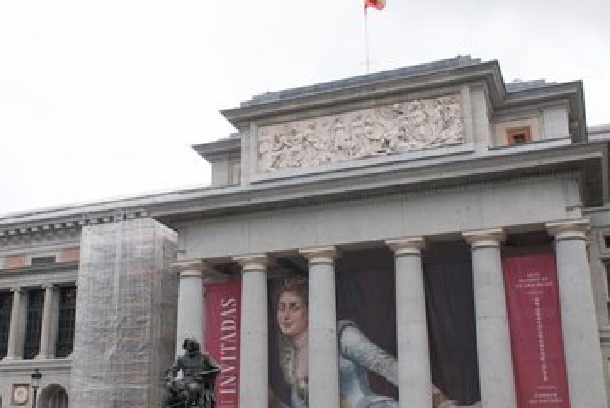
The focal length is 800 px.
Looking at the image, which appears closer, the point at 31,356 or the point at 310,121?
the point at 310,121

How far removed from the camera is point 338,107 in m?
33.7

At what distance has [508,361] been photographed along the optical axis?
2756 centimetres

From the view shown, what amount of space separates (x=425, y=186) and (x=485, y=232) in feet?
8.85

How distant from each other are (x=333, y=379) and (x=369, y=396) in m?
1.47

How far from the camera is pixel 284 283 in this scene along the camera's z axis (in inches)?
1290

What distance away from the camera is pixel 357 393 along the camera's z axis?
29.8m

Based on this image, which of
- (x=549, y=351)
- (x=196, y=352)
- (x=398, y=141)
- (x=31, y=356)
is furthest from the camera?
(x=31, y=356)

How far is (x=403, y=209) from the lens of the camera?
30305mm

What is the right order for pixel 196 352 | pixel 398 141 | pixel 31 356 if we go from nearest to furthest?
pixel 196 352, pixel 398 141, pixel 31 356

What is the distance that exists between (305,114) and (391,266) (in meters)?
7.30

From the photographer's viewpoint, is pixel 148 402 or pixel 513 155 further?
pixel 148 402

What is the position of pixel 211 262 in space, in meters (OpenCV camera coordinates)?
(-3.86, 2.42, 32.79)

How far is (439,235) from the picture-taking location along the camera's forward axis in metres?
29.7

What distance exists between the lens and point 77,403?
35.8m

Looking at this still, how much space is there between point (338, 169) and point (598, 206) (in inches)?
450

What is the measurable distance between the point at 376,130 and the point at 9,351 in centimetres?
2591

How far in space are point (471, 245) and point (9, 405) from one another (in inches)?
1105

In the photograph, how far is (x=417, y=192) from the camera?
3025cm

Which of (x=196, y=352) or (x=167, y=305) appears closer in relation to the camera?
(x=196, y=352)

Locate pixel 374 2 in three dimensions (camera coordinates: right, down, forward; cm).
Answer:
(312, -914, 3678)

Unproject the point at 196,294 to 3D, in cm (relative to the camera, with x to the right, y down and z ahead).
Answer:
(-447, 373, 3261)

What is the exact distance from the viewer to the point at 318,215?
3144 cm
